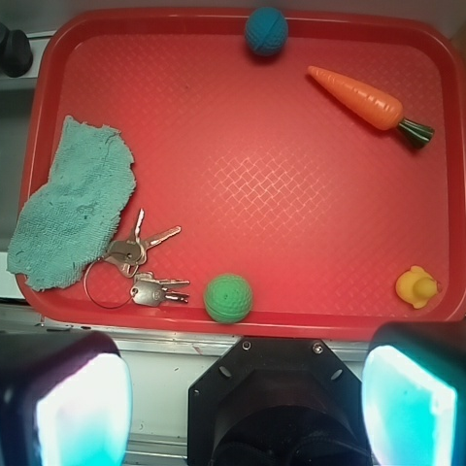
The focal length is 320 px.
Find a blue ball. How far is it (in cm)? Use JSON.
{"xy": [266, 31], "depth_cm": 29.8}
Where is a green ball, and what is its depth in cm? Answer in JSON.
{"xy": [228, 297], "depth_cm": 26.9}
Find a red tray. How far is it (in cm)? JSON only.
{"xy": [249, 184], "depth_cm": 30.6}
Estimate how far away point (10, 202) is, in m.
0.336
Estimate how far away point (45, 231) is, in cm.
30.5
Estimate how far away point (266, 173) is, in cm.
30.7
